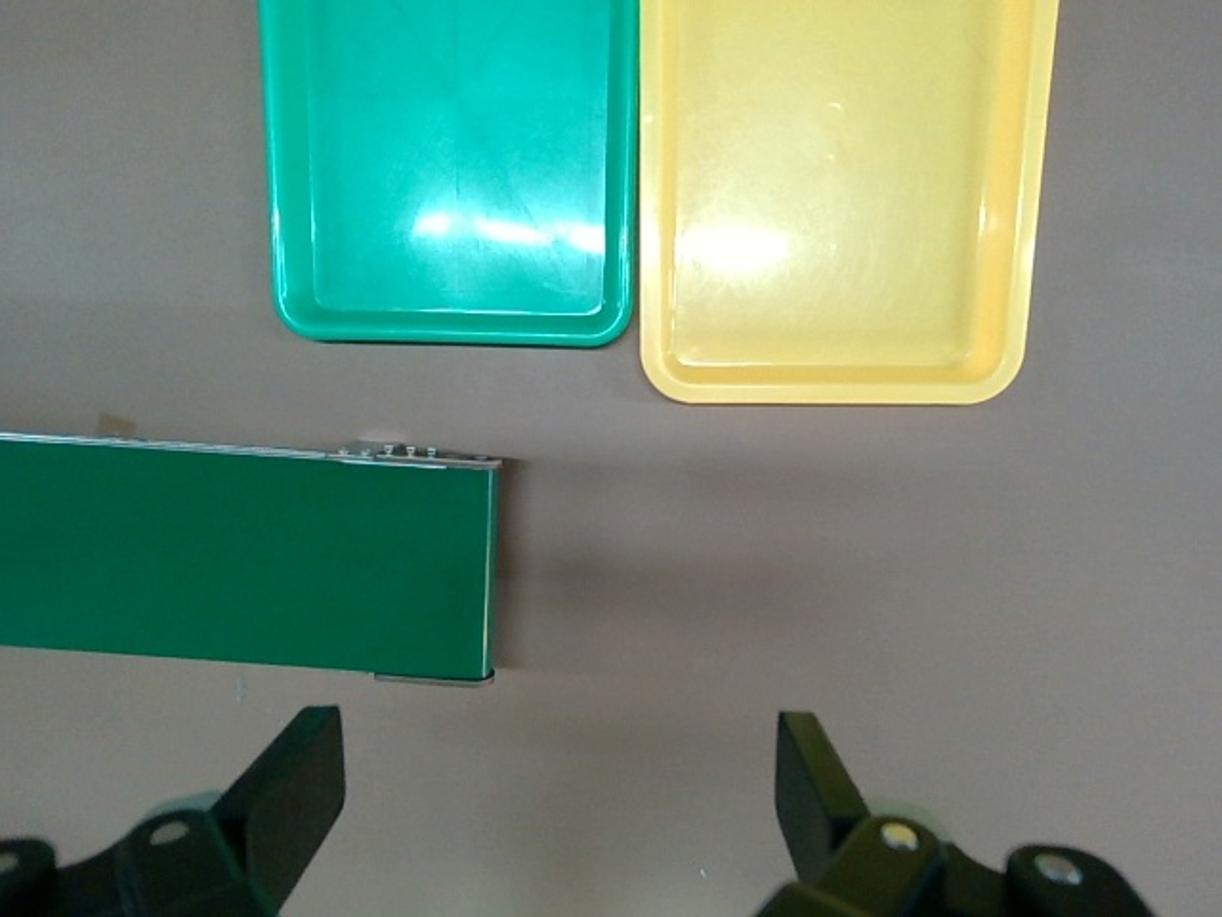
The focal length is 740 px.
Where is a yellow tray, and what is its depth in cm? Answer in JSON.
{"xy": [842, 151], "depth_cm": 50.9}
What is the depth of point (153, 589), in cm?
50.6
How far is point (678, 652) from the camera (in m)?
0.577
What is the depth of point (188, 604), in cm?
50.7
